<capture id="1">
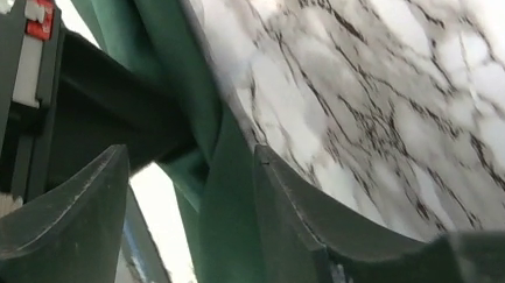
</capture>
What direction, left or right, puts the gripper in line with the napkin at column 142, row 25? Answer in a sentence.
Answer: Pretty sure it's left.
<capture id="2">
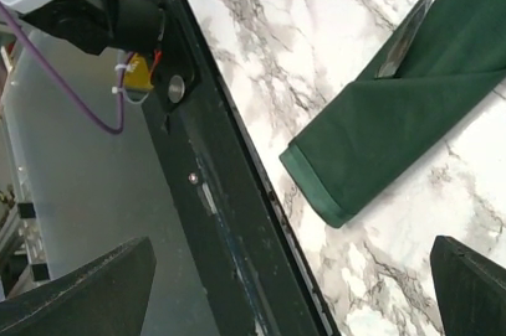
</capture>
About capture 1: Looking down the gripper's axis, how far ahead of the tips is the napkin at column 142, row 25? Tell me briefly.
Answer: 8.0 centimetres.
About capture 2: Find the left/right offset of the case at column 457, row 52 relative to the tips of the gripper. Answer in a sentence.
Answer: That's 9.9 centimetres to the right.
